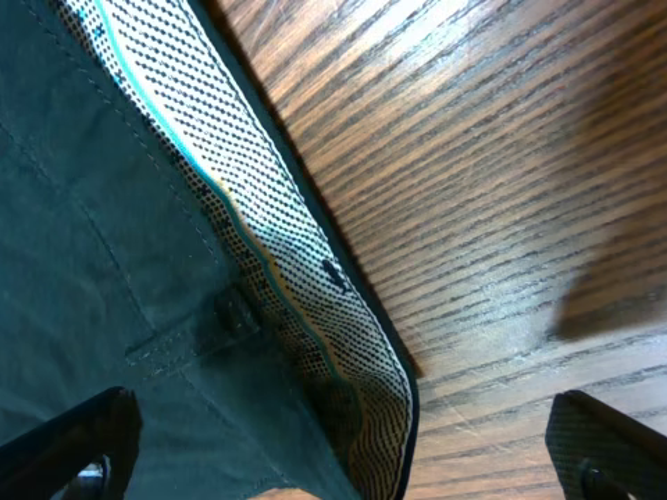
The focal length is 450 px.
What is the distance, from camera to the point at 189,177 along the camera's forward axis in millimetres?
116

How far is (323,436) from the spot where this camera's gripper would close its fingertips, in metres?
0.054

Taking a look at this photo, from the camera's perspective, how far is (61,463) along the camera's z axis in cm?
7.1

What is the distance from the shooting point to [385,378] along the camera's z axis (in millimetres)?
129

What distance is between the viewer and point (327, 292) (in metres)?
0.121

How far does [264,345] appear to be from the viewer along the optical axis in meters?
0.136

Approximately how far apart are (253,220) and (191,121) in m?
0.028

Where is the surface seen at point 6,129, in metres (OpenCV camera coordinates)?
(-0.092, -0.034, 0.128)

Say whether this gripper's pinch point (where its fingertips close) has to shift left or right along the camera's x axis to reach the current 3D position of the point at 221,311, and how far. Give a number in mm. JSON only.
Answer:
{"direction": "left", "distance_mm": 35}

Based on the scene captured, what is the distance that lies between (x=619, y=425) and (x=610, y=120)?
5.3cm

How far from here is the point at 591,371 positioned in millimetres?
107

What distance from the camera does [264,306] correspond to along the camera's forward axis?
5.13 inches

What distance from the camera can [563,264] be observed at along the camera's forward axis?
96mm

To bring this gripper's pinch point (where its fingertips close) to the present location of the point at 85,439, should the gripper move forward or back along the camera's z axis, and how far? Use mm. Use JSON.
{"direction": "back", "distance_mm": 18}

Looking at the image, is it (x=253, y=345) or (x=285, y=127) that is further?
(x=253, y=345)

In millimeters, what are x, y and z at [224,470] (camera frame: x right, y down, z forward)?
(-40, 82, 168)

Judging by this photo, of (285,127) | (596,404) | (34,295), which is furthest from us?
(34,295)

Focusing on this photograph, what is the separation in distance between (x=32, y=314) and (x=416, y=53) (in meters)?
0.161

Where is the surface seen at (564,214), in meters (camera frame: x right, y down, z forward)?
(0.047, -0.007, 0.090)

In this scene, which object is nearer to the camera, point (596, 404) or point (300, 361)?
point (596, 404)

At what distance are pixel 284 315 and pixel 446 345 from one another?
0.151ft

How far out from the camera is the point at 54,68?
113 millimetres

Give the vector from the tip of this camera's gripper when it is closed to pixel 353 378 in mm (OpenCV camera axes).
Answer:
(4, 4, 38)

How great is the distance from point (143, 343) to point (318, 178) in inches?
3.49

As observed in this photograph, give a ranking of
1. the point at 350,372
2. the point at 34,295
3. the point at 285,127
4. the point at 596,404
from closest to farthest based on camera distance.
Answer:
1. the point at 596,404
2. the point at 285,127
3. the point at 350,372
4. the point at 34,295

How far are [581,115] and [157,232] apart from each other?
0.350 feet
